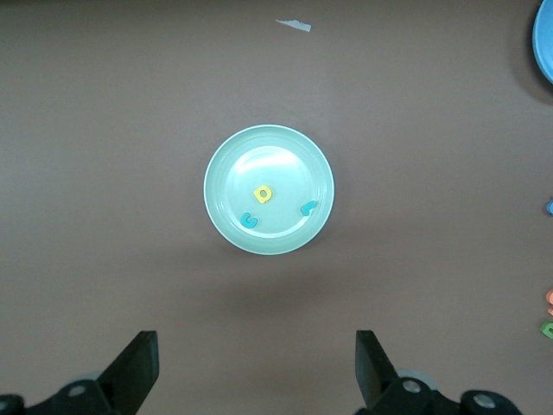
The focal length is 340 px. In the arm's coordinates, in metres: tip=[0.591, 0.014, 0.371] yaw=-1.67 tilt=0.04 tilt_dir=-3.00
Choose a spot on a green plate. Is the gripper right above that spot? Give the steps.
Green plate: at (270, 181)
Going straight down, the gripper lands at: (270, 220)
Offset right in the image: about 0.000 m
Offset up in the image: about 0.061 m
Image right, in the arm's axes = (cos(yaw), sin(yaw)) = (cos(-1.67), sin(-1.67)) = (-0.099, -0.995)
Image up, in the arm's axes = (-sin(yaw), cos(yaw)) = (0.995, -0.099)
Move = offset right * image right + offset up * image up = 0.000 * (-0.099, -0.995) + 0.061 * (0.995, -0.099) = (0.061, -0.006) m
New position = tip + move = (0.591, 0.014) + (0.061, -0.006) = (0.652, 0.008) m
Distance to move = sqrt(0.061^2 + (-0.006)^2) = 0.061 m
Lined up (within 0.02 m)? 0.061 >= 0.02, so no
